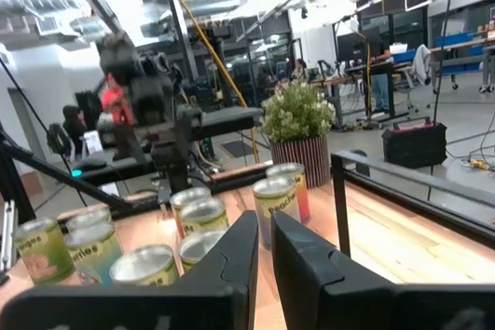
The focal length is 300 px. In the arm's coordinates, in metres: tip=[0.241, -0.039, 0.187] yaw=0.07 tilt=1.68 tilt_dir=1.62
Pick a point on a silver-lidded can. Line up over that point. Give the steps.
Silver-lidded can: pixel (204, 215)
Spot straight below the gripper: below the picture
Offset right in the picture ≈ -0.076 m
Offset up in the picture ≈ 0.276 m
Picture right, in the arm's axes = (cos(yaw), sin(yaw)) = (cos(0.07), sin(0.07)) = (0.998, 0.070)
Picture up, in the arm's axes = (-sin(yaw), cos(yaw)) = (-0.070, 0.998)
Move = offset right × picture right + offset up × picture up = -0.076 × (0.998, 0.070) + 0.276 × (-0.070, 0.998) = (-0.095, 0.270) m
Goal = tip + move = (0.241, -0.039) + (-0.095, 0.270) = (0.146, 0.231) m
Length of the move = √((-0.095)² + 0.270²) = 0.286 m
Lined up already (within 0.02 m)? 0.286 ≥ 0.02, so no
